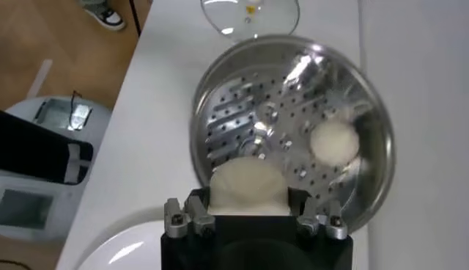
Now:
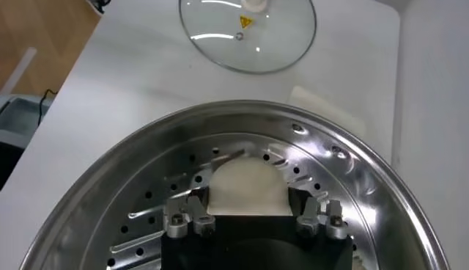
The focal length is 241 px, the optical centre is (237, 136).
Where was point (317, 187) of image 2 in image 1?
[316, 91]
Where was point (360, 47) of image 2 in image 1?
[333, 22]
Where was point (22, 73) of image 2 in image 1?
[42, 81]
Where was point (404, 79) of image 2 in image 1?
[365, 41]
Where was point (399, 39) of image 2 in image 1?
[360, 14]
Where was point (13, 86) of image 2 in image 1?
[37, 91]
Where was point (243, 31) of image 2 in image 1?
[250, 16]
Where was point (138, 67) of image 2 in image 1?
[179, 46]
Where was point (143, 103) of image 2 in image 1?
[187, 69]
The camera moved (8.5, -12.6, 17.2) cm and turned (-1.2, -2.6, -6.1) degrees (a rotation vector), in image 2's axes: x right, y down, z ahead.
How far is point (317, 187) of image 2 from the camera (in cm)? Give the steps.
Same point in image 1: (316, 91)
Lens distortion: small
Corrected for the turn = (316, 91) rotated by (1.2, 2.6, 6.1) degrees = (333, 94)
Disparity in y = 94 - 187 = -93 px
Pixels from centre = 94 - 136 = -42 px
Depth = (focal length × move down - pixels from centre × move ahead) / disparity = (241 × (-12.6) - (-42) × 17.2) / (-93) = (-3036.6 - (-722.4)) / (-93) = -2314.2 / (-93) = 24.9 cm
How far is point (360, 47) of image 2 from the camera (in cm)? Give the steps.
Same point in image 1: (333, 22)
Lens distortion: small
Corrected for the turn = (333, 22) rotated by (1.2, 2.6, 6.1) degrees = (359, 25)
Disparity in y = 25 - 47 = -22 px
Pixels from centre = 25 - 136 = -111 px
Depth = (focal length × move down - pixels from centre × move ahead) / disparity = (241 × (-12.6) - (-111) × 17.2) / (-22) = (-3036.6 - (-1909.2)) / (-22) = -1127.4 / (-22) = 51.2 cm
